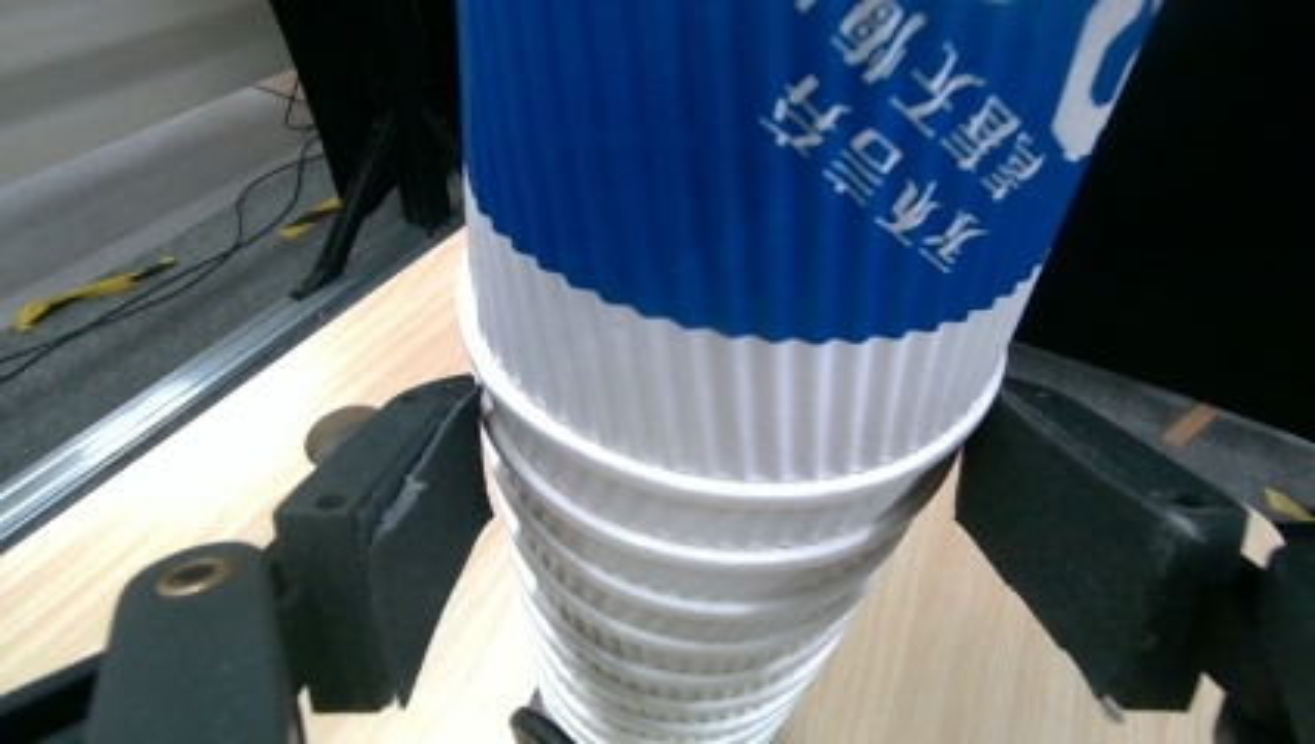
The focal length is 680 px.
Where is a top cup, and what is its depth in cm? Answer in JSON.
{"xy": [773, 175], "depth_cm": 4.9}
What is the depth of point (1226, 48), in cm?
83.1
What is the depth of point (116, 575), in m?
0.329
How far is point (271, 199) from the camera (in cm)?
167.8
